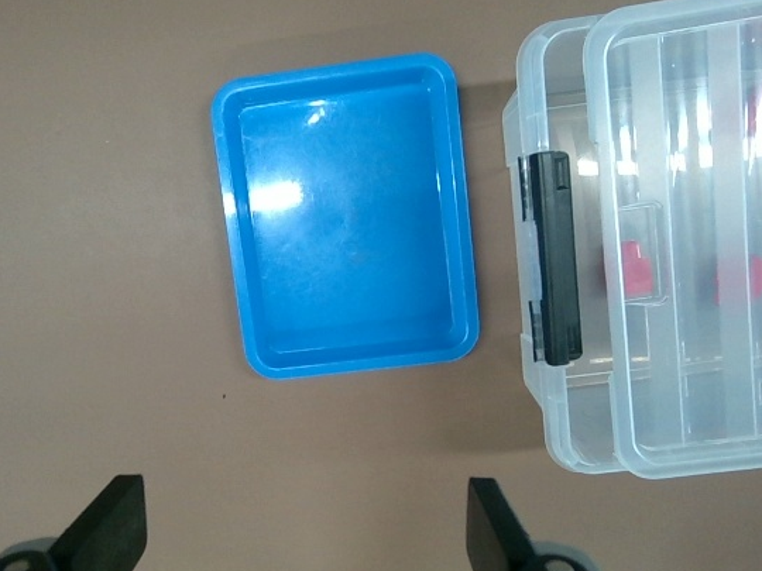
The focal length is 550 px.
Give me the width of the blue tray, please. Tell me briefly.
10.3 inches
Tell me how far into the scene the blue tray sits, measured from the camera. Answer in a sentence.
I'd say 24.2 inches.
